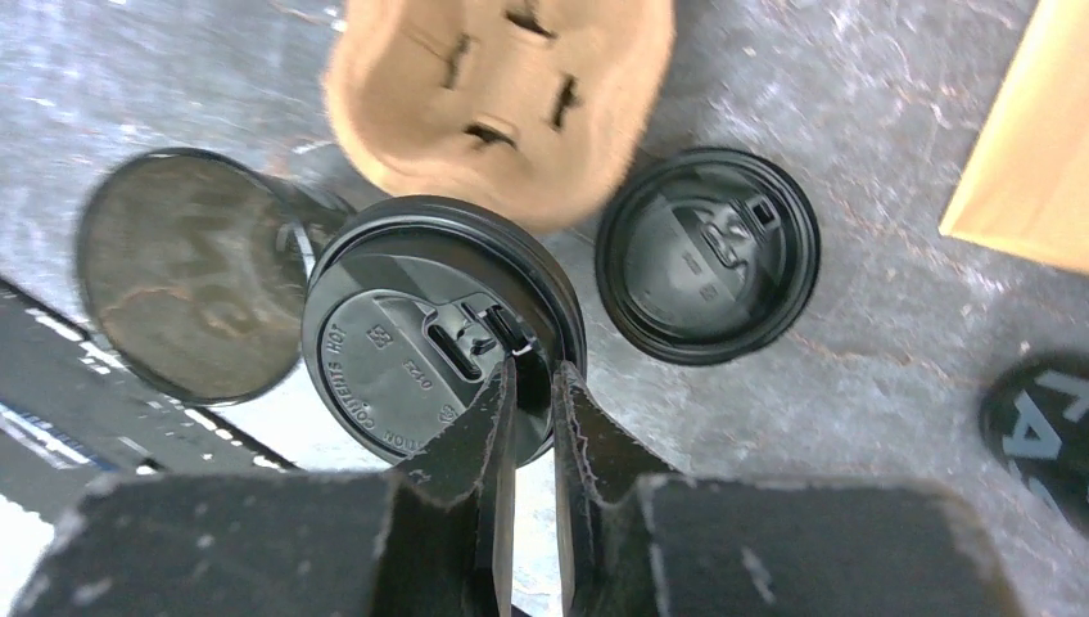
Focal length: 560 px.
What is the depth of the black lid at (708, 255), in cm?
23.2
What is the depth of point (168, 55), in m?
0.266
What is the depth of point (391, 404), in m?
0.167
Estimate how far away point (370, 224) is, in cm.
15.1
